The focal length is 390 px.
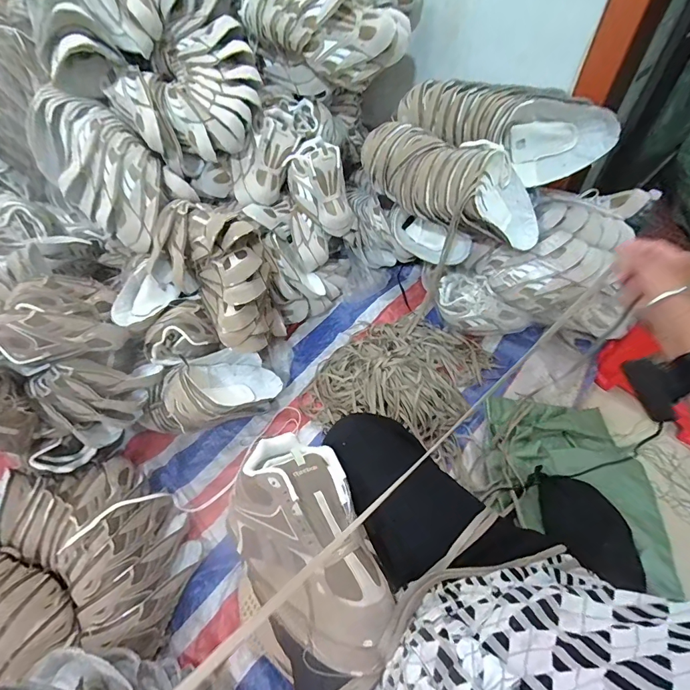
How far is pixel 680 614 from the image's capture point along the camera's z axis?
23.9 centimetres

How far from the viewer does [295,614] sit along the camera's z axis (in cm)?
40.1

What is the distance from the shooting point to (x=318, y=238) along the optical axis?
1.120m

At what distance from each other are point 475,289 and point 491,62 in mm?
633

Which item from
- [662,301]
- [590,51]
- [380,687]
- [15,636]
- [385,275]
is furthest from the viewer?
[385,275]

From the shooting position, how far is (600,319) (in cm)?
96.5

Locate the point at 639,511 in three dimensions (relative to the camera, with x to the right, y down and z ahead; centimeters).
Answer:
(61.2, 34.5, 80.2)

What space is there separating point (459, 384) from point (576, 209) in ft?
1.719

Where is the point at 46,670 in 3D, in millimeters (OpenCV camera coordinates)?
(-460, 502, 595)

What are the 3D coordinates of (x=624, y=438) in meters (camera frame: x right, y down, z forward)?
(0.662, 0.221, 0.913)

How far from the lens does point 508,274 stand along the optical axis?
3.198ft

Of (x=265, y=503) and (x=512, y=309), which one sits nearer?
(x=265, y=503)

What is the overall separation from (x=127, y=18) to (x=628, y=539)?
1491 mm

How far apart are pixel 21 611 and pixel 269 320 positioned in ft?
2.330

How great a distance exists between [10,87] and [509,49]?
1.295 m

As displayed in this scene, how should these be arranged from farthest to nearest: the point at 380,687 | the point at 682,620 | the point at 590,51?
the point at 590,51
the point at 380,687
the point at 682,620

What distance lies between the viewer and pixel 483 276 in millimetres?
1008

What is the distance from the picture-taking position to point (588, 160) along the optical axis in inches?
32.58

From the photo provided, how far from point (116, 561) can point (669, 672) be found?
810mm

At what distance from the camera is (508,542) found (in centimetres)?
67.5

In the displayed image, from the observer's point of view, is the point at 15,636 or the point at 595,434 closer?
the point at 15,636

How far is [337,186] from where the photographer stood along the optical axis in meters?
1.070

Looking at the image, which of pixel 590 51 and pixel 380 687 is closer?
pixel 380 687
